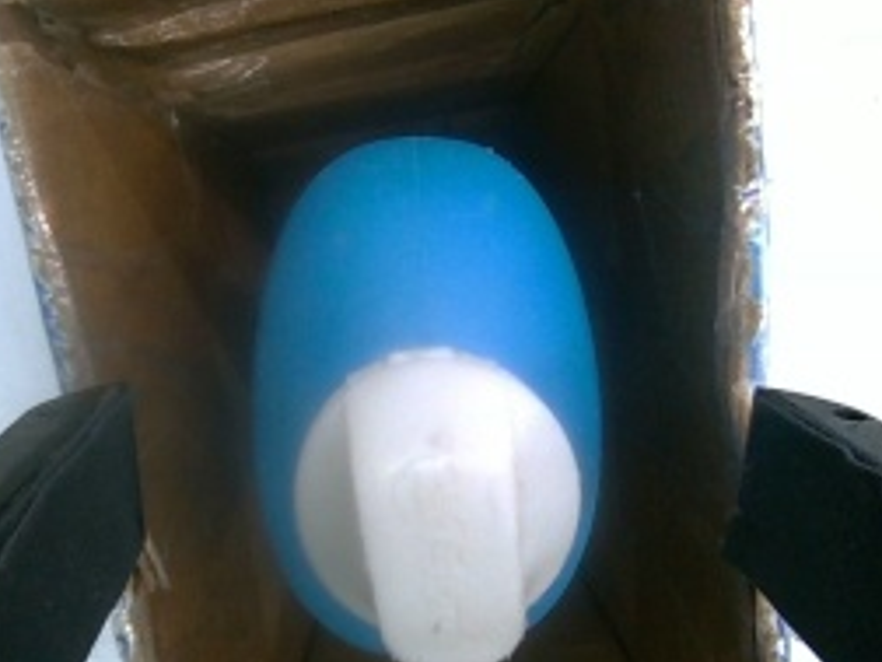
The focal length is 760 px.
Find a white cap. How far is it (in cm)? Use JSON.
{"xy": [439, 481], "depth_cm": 7.7}
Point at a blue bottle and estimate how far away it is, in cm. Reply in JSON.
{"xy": [428, 415], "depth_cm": 7.9}
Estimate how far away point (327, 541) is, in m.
0.09
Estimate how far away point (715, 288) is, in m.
0.11
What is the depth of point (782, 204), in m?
0.26
